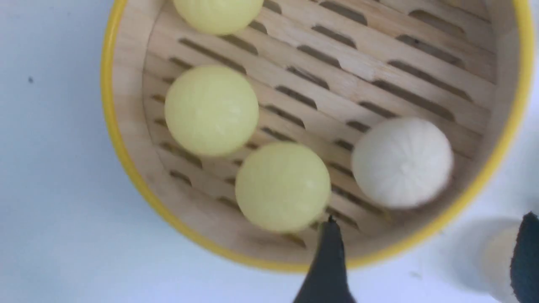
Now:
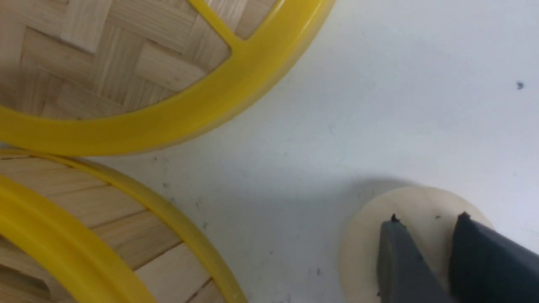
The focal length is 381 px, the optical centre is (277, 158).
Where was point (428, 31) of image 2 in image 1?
out of view
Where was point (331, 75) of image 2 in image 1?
out of view
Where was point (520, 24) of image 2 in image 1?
out of view
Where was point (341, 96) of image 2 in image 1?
out of view
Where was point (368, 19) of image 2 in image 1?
out of view
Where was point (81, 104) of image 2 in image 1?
out of view
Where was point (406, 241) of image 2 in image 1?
on the gripper
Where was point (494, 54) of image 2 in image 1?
out of view
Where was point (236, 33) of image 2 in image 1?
out of view
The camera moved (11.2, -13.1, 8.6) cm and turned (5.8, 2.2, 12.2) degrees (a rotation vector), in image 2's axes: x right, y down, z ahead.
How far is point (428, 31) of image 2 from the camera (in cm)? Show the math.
Match in image 1: out of view, so can't triangulate
Depth ≈ 14.4 cm
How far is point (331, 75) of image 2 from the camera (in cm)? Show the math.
Match in image 1: out of view, so can't triangulate
Depth ≈ 14.9 cm
